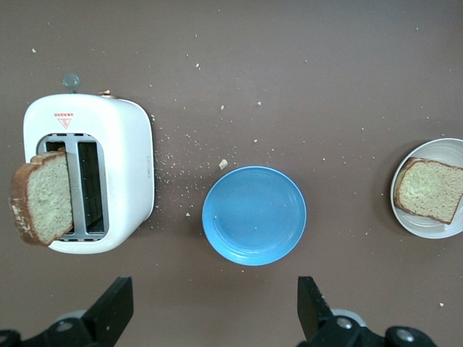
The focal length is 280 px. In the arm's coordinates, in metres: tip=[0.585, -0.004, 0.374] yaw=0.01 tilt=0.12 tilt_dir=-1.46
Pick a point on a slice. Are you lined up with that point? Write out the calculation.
Slice: at (40, 209)
Spot straight below the gripper: (226, 168)
Gap right in the image ≈ -0.211 m
Gap up in the image ≈ -0.005 m
Image right, in the arm's axes = (cos(yaw), sin(yaw)) = (cos(0.01), sin(0.01)) = (1.000, 0.010)
Image up, in the arm's axes = (-sin(yaw), cos(yaw)) = (-0.010, 1.000)
Move = gap right * image right + gap up * image up = -0.211 * (1.000, 0.010) + (-0.005) * (-0.010, 1.000) = (-0.211, -0.007) m
Goal = tip + move = (0.585, -0.004) + (-0.211, -0.007) = (0.374, -0.011) m
Length of the move = sqrt((-0.211)^2 + (-0.007)^2) = 0.211 m
Lined up (within 0.02 m)? 0.211 >= 0.02, so no
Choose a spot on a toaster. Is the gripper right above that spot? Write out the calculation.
Toaster: at (103, 130)
Spot straight below the gripper: (226, 168)
Gap right in the image ≈ -0.154 m
Gap up in the image ≈ 0.082 m
Image right, in the arm's axes = (cos(yaw), sin(yaw)) = (cos(0.01), sin(0.01)) = (1.000, 0.010)
Image up, in the arm's axes = (-sin(yaw), cos(yaw)) = (-0.010, 1.000)
Move = gap right * image right + gap up * image up = -0.154 * (1.000, 0.010) + 0.082 * (-0.010, 1.000) = (-0.155, 0.080) m
Goal = tip + move = (0.585, -0.004) + (-0.155, 0.080) = (0.430, 0.076) m
Length of the move = sqrt((-0.155)^2 + 0.080^2) = 0.174 m
Lined up (within 0.02 m)? 0.174 >= 0.02, so no
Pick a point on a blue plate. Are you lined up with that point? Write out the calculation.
Blue plate: at (255, 213)
Spot straight below the gripper: (226, 168)
Gap right in the image ≈ 0.054 m
Gap up in the image ≈ -0.090 m
Image right, in the arm's axes = (cos(yaw), sin(yaw)) = (cos(0.01), sin(0.01)) = (1.000, 0.010)
Image up, in the arm's axes = (-sin(yaw), cos(yaw)) = (-0.010, 1.000)
Move = gap right * image right + gap up * image up = 0.054 * (1.000, 0.010) + (-0.090) * (-0.010, 1.000) = (0.055, -0.089) m
Goal = tip + move = (0.585, -0.004) + (0.055, -0.089) = (0.640, -0.093) m
Length of the move = sqrt(0.055^2 + (-0.089)^2) = 0.105 m
Lined up (within 0.02 m)? 0.105 >= 0.02, so no
